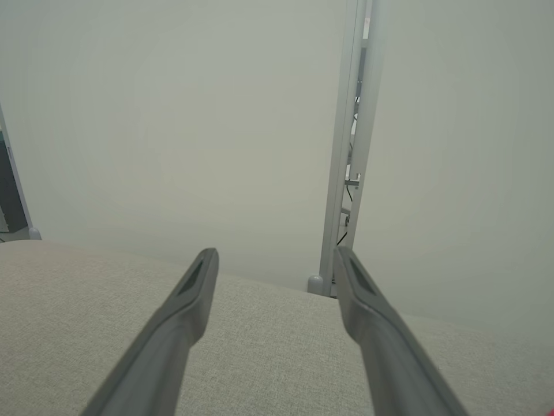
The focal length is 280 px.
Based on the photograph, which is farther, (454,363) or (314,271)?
(314,271)

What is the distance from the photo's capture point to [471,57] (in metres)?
0.541

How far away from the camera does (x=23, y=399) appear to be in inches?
9.84

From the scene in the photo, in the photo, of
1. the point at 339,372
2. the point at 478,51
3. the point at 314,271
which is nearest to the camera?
the point at 339,372

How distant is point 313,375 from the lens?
274 millimetres

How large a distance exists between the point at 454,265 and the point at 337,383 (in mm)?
467

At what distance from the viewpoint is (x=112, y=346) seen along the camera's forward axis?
0.312 m

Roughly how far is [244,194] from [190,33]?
38.7 centimetres

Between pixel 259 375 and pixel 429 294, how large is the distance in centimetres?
50.0

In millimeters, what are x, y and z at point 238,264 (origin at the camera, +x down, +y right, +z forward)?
(151, -102, 746)

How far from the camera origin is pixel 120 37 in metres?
0.729

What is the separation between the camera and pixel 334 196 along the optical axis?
2.165 ft

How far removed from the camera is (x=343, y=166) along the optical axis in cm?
65.3

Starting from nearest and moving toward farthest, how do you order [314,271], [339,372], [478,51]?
[339,372], [478,51], [314,271]

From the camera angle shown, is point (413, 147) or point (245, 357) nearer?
point (245, 357)

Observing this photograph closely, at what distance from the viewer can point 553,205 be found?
0.528 m

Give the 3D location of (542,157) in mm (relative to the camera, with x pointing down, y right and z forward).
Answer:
(-93, 490, 525)

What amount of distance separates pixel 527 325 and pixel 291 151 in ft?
2.054

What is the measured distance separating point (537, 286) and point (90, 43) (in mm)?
1191

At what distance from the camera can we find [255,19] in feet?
2.014

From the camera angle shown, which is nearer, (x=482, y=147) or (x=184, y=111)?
(x=482, y=147)

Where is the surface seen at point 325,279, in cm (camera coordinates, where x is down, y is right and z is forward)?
(17.4, 12.0, 68.7)

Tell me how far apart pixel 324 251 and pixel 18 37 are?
105.1cm
